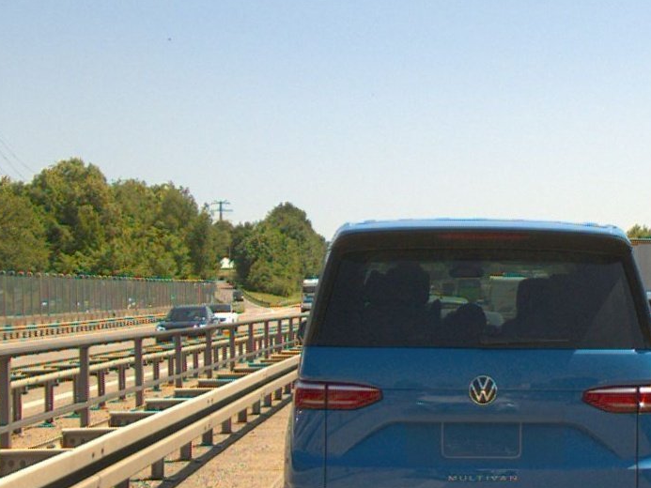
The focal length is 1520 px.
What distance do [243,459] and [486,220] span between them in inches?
264

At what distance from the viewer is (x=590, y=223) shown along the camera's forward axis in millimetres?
7287

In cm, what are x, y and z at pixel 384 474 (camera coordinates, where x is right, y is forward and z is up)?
(27, 691, -101)

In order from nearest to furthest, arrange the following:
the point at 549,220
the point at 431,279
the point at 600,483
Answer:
the point at 600,483
the point at 549,220
the point at 431,279

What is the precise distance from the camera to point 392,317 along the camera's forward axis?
723 centimetres

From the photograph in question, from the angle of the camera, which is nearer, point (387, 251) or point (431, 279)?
point (387, 251)

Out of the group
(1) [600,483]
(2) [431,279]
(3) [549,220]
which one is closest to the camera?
(1) [600,483]

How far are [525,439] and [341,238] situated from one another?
1.23 metres

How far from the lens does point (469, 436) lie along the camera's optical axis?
700cm

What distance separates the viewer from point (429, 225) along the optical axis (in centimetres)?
707

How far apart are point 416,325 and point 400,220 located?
0.62 metres

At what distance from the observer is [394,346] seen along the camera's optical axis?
22.8ft

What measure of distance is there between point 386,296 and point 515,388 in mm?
714

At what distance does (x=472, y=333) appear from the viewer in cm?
751

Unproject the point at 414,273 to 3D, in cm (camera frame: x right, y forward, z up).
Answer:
(42, 713, -13)

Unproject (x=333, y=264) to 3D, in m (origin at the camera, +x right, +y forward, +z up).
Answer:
(0.04, 7.22, -0.09)

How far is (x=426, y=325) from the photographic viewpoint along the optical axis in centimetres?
702

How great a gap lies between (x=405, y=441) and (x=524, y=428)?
0.55 meters

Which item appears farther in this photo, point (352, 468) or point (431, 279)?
point (431, 279)

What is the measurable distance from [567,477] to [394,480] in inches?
31.3

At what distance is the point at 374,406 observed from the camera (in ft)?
22.8

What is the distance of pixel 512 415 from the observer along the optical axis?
22.6 feet
